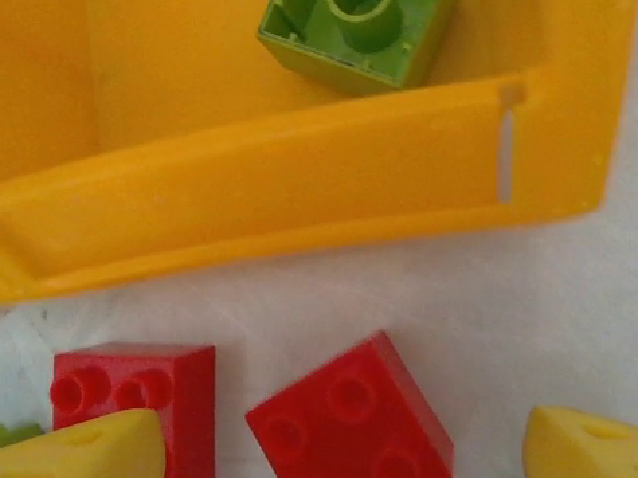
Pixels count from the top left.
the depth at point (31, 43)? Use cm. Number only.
11.9
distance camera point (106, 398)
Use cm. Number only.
11.8
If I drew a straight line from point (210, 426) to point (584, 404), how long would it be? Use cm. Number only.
8.6
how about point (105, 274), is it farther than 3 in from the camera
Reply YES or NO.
YES.
